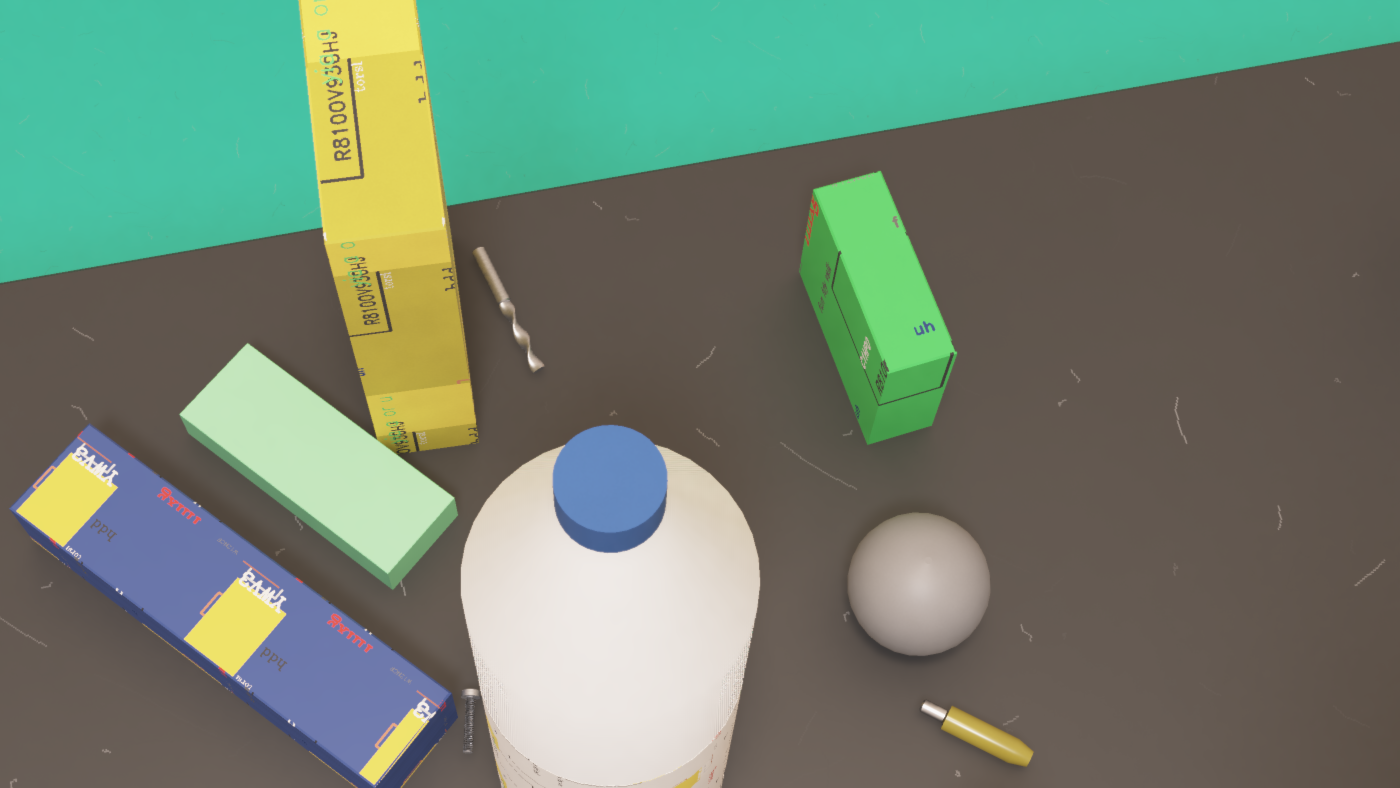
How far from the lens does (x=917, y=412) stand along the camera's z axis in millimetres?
872

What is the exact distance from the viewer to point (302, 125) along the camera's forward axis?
1716 millimetres

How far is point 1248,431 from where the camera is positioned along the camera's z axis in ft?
2.945

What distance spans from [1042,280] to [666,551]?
1.314 ft

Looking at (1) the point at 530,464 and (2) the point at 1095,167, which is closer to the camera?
(1) the point at 530,464

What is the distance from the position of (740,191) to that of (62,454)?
1.023ft

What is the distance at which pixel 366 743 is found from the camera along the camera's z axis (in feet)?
2.596

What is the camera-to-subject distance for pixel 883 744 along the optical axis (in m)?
0.836

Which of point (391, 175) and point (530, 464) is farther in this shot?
point (391, 175)

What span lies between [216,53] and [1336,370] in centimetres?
110.6

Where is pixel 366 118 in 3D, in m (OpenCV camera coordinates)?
(-0.115, -0.095, 0.724)

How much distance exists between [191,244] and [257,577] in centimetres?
90.4

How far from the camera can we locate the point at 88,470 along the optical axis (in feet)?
2.727

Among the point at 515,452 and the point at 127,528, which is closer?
the point at 127,528

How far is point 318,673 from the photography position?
80.1 cm

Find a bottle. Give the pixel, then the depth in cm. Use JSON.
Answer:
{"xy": [610, 616], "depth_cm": 57.2}

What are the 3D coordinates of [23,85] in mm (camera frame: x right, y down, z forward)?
(-556, -253, 1722)

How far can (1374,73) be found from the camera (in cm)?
97.4
